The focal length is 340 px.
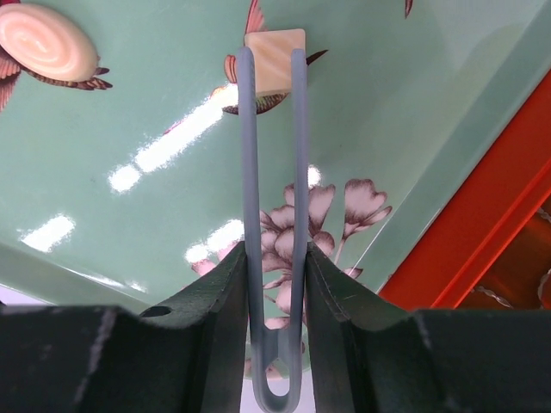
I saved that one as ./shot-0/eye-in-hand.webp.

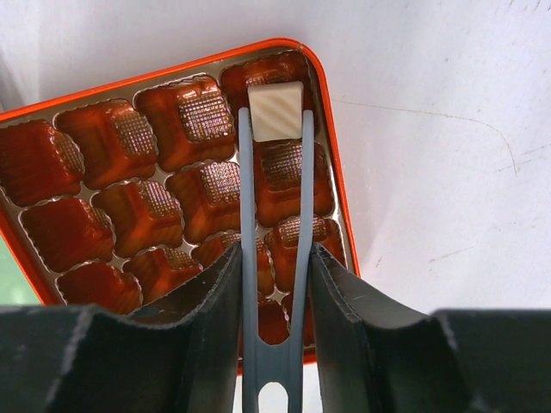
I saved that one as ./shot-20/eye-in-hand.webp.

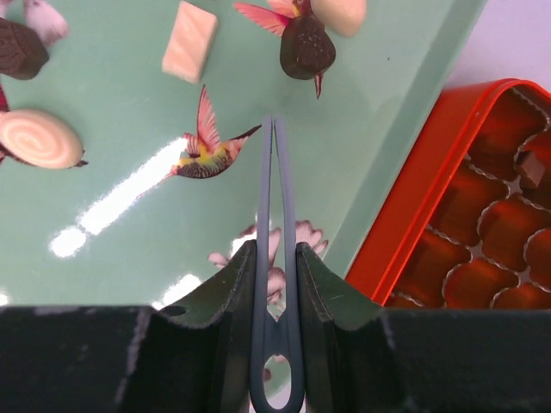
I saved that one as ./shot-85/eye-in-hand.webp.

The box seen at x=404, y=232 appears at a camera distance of 18 centimeters.
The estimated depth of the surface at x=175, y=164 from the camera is 19 centimeters.
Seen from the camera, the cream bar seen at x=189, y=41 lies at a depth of 17 centimeters.
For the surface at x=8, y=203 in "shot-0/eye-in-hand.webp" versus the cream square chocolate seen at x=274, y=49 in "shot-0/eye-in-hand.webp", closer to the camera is the cream square chocolate seen at x=274, y=49 in "shot-0/eye-in-hand.webp".
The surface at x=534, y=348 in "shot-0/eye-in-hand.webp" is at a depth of 3 centimeters.
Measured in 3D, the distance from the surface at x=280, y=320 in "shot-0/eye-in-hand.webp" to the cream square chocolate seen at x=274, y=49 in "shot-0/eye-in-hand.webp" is 15 centimeters.
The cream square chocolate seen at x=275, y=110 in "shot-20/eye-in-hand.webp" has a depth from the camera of 14 centimeters.
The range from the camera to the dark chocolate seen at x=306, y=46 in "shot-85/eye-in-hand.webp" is 18 centimeters.
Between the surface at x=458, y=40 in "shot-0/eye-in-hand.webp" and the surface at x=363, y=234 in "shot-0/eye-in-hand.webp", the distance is 10 centimeters.
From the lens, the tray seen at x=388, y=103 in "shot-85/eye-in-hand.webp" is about 21 centimeters away.
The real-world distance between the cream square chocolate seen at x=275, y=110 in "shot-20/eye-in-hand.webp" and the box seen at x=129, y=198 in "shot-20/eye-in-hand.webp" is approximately 10 centimeters.
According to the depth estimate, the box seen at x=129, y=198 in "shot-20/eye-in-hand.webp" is 19 centimeters from the camera.
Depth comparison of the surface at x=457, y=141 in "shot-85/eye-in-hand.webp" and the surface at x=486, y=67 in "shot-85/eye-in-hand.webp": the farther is the surface at x=486, y=67 in "shot-85/eye-in-hand.webp".
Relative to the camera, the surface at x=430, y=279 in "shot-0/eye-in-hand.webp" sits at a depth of 16 centimeters.
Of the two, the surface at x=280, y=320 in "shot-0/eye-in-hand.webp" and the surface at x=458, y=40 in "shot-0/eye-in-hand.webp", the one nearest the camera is the surface at x=458, y=40 in "shot-0/eye-in-hand.webp".
